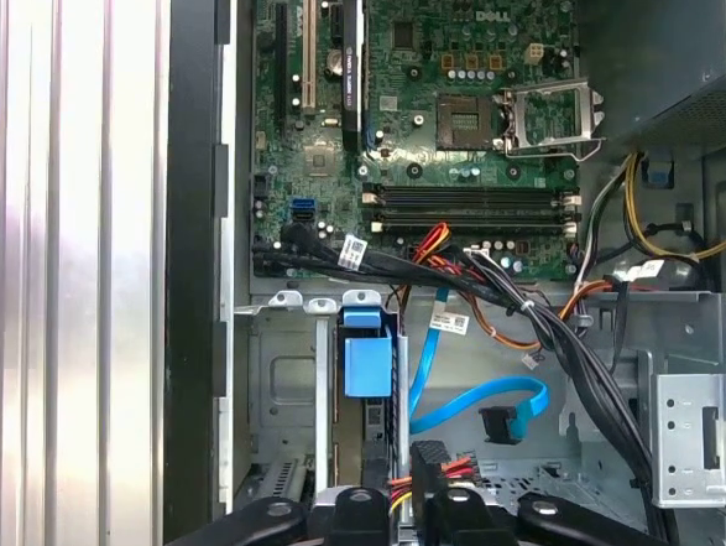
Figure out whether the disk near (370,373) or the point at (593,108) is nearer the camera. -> disk near (370,373)
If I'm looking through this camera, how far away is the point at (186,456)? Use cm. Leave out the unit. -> 20.3
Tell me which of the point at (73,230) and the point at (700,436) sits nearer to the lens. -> point at (700,436)
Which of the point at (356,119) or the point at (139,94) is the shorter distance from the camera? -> point at (356,119)
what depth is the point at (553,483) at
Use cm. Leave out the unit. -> 35.1
